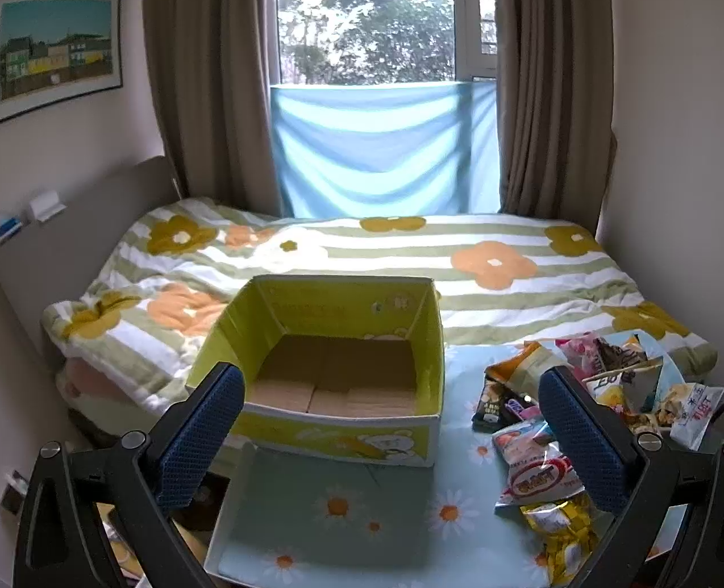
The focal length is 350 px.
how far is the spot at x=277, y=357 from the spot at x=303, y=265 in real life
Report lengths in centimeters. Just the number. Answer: 65.5
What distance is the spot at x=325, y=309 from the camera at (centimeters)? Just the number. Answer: 58.0
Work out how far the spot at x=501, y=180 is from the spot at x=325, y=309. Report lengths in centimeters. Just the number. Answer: 120.2
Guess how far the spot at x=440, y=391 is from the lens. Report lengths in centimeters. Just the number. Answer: 35.7
